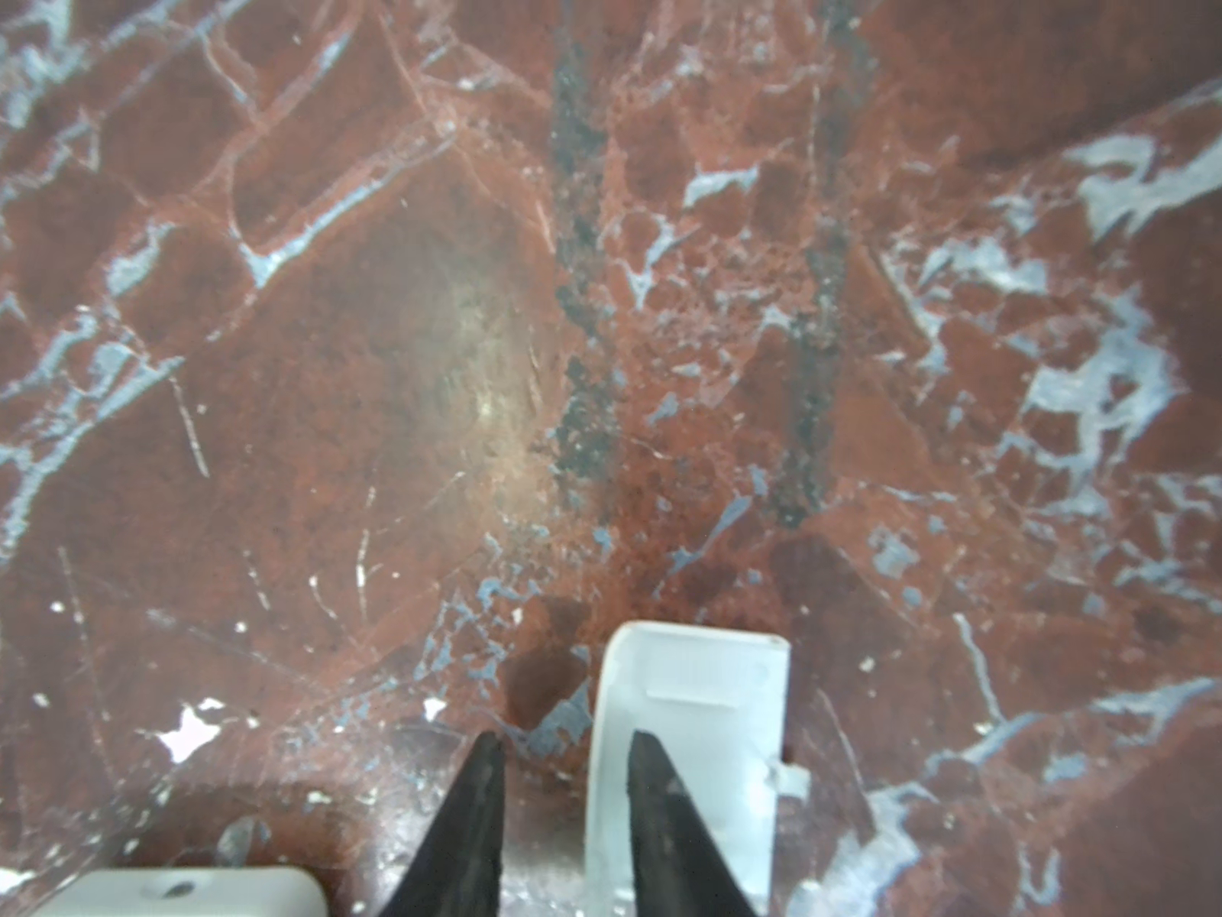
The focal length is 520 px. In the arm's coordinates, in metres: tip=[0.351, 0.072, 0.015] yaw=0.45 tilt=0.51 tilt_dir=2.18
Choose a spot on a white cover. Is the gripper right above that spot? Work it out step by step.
White cover: at (699, 691)
Where the gripper would land: (557, 739)
Gap right in the image ≈ 0.027 m
Gap up in the image ≈ 0.009 m
Image right, in the arm's axes = (cos(yaw), sin(yaw)) = (cos(0.45), sin(0.45)) = (0.900, 0.435)
Image up, in the arm's axes = (-sin(yaw), cos(yaw)) = (-0.435, 0.900)
Move = gap right × image right + gap up × image up = 0.027 × (0.900, 0.435) + 0.009 × (-0.435, 0.900) = (0.020, 0.020) m
Target = tip + move = (0.351, 0.072) + (0.020, 0.020) = (0.371, 0.092) m
Distance to move = √(0.020² + 0.020²) = 0.028 m
Lined up (within 0.02 m)? 0.028 ≥ 0.02, so no
